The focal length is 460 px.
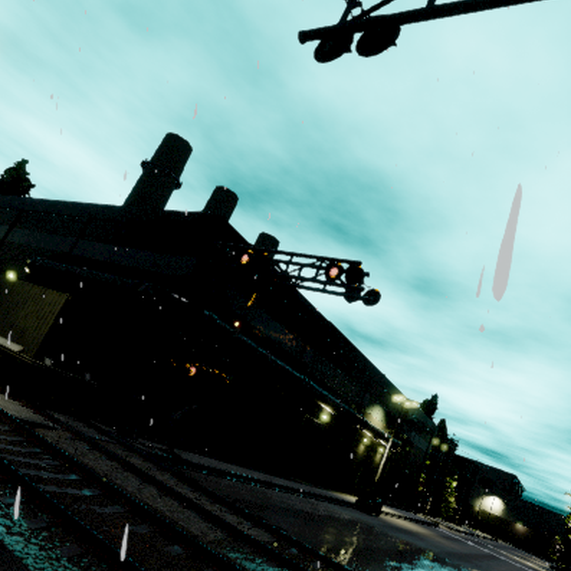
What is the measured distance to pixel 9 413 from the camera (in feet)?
44.2

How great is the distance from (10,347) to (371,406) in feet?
99.0

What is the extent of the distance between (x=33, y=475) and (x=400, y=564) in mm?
13434

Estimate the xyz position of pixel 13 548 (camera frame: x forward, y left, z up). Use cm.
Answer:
(584, 346, -342)

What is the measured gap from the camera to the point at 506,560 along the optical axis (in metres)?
42.4

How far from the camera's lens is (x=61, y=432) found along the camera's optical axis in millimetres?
14166

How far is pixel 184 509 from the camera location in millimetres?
10865

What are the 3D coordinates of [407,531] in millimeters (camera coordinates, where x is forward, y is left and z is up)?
(29981, -8697, -17426)

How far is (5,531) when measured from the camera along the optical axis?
6197mm

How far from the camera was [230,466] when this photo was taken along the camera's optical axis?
75.4ft

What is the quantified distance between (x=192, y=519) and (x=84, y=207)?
24857 millimetres

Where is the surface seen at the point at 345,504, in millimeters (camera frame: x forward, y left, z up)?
(30274, -4316, -15384)

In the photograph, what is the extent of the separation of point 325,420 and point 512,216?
3501cm

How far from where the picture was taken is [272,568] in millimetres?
8921

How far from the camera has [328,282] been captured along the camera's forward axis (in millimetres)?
15969

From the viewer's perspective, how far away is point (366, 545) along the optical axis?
17033mm

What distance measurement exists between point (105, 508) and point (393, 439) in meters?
37.4
